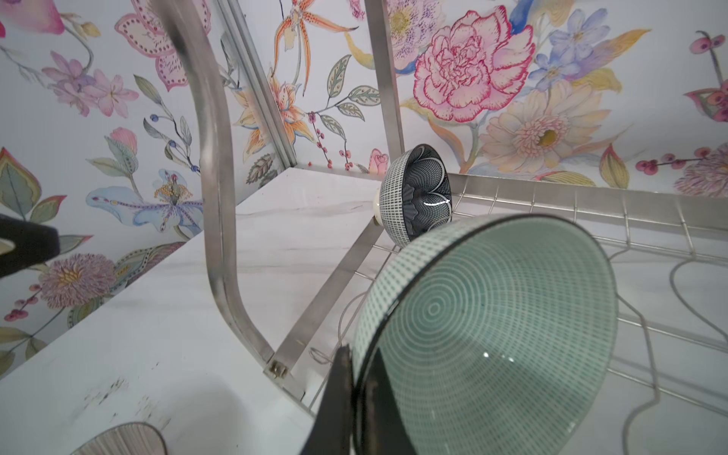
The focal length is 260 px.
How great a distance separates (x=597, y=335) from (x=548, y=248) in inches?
1.61

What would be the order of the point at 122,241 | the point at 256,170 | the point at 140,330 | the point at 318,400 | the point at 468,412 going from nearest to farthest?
the point at 468,412 → the point at 318,400 → the point at 140,330 → the point at 122,241 → the point at 256,170

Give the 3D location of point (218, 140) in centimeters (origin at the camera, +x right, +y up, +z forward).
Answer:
(-7.3, 3.8, 13.6)

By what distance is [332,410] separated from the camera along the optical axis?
6.4 cm

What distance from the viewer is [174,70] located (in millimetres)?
473

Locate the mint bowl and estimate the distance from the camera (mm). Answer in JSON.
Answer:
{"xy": [484, 335], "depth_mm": 131}

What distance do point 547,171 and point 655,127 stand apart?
0.11 m

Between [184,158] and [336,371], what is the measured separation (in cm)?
57.2

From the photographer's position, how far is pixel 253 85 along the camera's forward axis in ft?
1.90

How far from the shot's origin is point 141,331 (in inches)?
13.31

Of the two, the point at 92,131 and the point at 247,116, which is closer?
the point at 92,131

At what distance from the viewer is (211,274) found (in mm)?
155

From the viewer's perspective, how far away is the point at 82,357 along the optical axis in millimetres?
326

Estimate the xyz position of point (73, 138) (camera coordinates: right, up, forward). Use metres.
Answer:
(-0.431, 0.111, 0.389)

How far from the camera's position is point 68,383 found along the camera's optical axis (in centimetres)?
30.1

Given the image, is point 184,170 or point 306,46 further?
point 184,170

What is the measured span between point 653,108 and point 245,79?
2.215 ft

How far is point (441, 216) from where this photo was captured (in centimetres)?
30.8

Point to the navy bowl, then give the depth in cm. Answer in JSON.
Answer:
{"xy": [417, 193], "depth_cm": 31.6}
